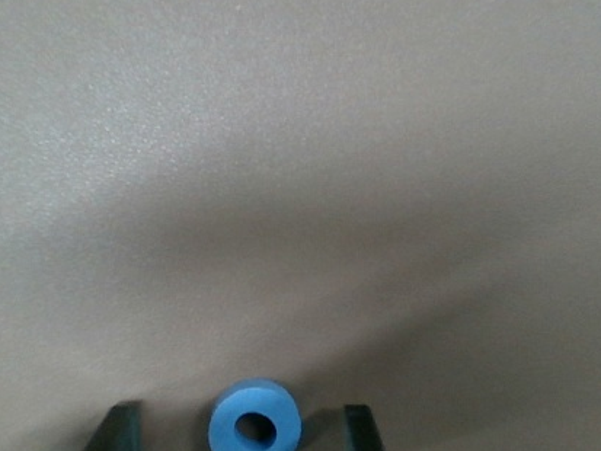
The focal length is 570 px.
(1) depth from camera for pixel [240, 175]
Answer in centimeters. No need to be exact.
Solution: 15 cm.
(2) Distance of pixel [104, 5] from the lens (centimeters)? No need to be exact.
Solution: 15 cm.
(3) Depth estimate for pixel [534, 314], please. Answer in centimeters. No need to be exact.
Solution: 17 cm.
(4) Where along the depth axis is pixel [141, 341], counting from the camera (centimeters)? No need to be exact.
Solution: 15 cm.
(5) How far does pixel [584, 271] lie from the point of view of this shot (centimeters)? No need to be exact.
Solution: 17 cm.
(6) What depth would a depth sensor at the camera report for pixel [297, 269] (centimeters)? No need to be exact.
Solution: 16 cm.
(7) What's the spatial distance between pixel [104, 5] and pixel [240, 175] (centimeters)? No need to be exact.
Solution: 6 cm.
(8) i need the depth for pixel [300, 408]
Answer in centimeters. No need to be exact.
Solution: 16 cm.
